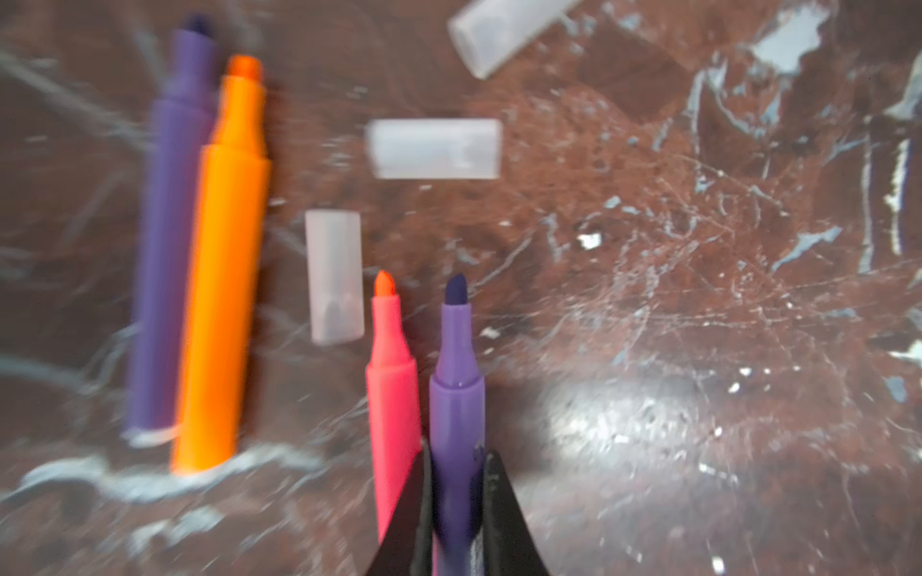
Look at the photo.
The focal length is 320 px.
To put the purple pen at (456,385) where the orange pen at (235,162) is, should it go right or left in the photo? left
Is the frosted cap at (331,226) narrow enough to grasp if the fingers open to 0.041 metres? True or false? true
Against the purple pen at (456,385), is the frosted cap at (331,226) down or up in the picture? up
